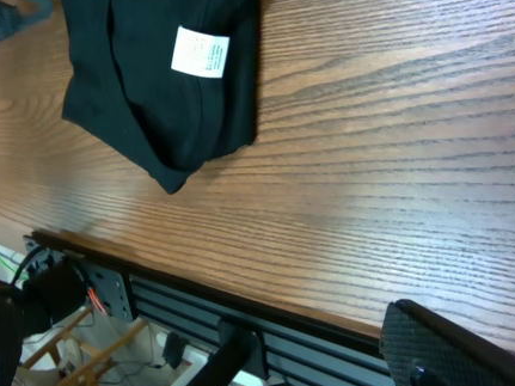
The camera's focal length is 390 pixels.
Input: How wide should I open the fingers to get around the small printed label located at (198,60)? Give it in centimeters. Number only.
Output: 3.3
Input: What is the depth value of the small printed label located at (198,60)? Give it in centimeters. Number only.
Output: 24.1
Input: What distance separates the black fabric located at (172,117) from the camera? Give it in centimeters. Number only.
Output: 31.5
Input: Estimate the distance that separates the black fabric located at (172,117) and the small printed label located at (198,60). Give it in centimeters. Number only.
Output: 8.1
